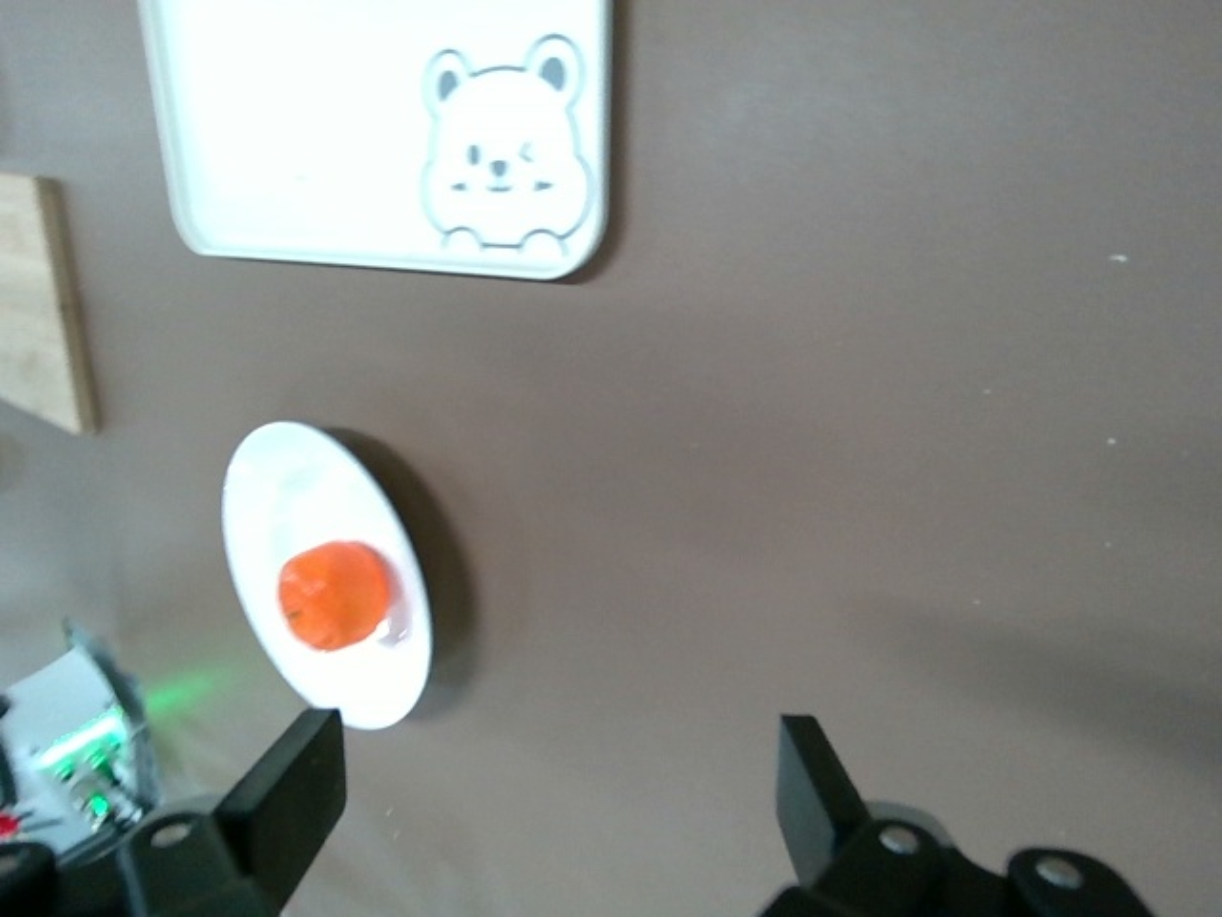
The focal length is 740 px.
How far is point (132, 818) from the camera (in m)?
0.863
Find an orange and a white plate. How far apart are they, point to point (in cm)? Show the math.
Orange: at (337, 583), depth: about 47.5 cm
White plate: at (298, 491), depth: about 53.4 cm
Offset across the image: about 7.6 cm
Depth offset = 53.4 - 47.5 = 5.9 cm
Distance = sqrt(offset across the image^2 + depth offset^2) = sqrt(7.6^2 + 5.9^2) = 9.6 cm
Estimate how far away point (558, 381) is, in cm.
39.6
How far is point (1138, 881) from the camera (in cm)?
29.5
